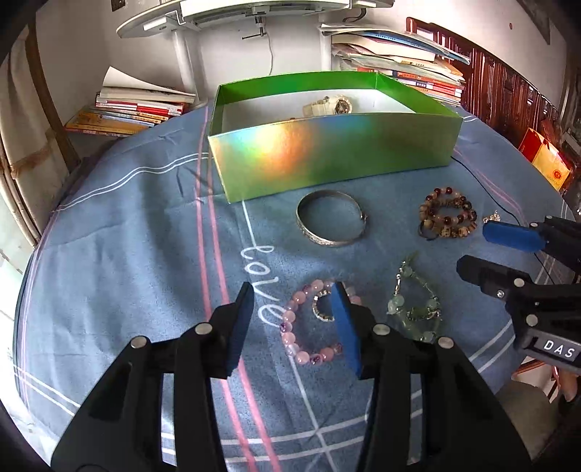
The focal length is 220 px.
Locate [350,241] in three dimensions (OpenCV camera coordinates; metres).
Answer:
(0.047, 0.008, 0.171)

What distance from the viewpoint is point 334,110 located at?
0.949 feet

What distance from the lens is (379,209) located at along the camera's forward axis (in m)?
0.19

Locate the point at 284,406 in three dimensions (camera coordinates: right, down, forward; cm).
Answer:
(-0.3, 10.4, 10.1)

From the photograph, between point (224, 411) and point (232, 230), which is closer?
point (224, 411)

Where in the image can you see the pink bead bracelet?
(291, 320)

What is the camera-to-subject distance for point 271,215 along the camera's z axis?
197 mm

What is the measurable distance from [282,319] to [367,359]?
0.08m

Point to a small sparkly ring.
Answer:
(321, 309)

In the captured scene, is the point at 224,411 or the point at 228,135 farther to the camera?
the point at 228,135

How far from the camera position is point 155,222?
0.20m

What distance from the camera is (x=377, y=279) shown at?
151 millimetres

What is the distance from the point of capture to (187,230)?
0.19 m

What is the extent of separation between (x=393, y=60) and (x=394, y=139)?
305mm

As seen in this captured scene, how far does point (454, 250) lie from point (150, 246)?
278 millimetres

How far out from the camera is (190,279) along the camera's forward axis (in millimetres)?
159

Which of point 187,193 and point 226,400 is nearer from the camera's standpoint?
point 226,400

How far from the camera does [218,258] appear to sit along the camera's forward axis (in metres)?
0.17

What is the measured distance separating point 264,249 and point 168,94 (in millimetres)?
423
